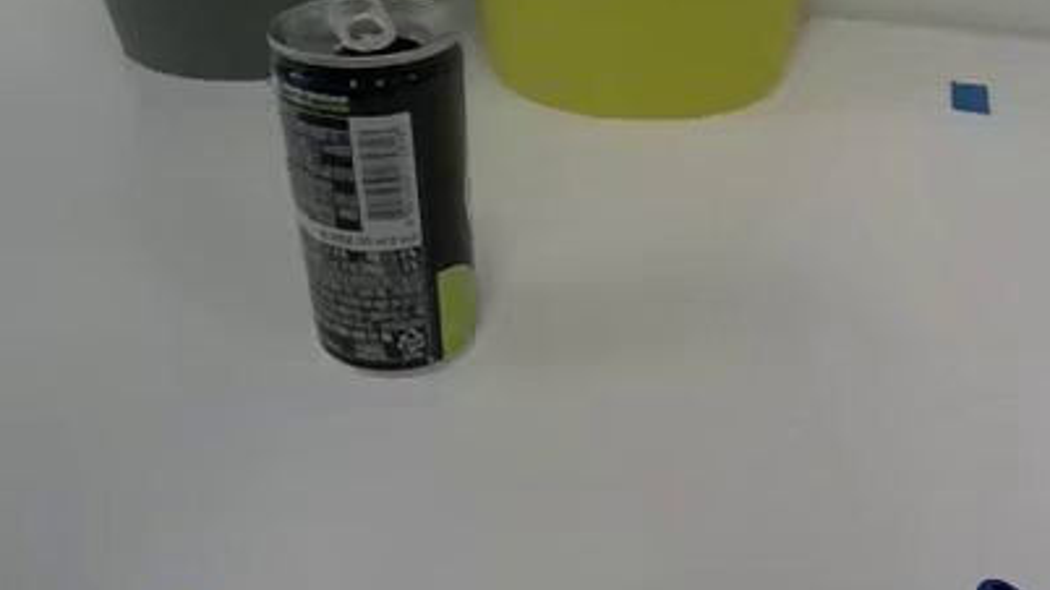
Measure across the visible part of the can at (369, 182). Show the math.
Actual span ≈ 4.9 cm
Opposite edges: (292, 187), (467, 177)
Span in pixels = √((467 − 292)² + (187 − 177)²) = 175 px
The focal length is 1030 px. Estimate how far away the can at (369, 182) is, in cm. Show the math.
Distance from the camera = focal length × actual span / span in pixels = 1030 × 4.9 / 175 = 28.8 cm
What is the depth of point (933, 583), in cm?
25.6
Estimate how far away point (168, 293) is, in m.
0.354
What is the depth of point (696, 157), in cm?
45.0
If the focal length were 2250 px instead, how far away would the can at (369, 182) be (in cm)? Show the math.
Distance from the camera = focal length × actual span / span in pixels = 2250 × 4.9 / 175 = 63.0 cm
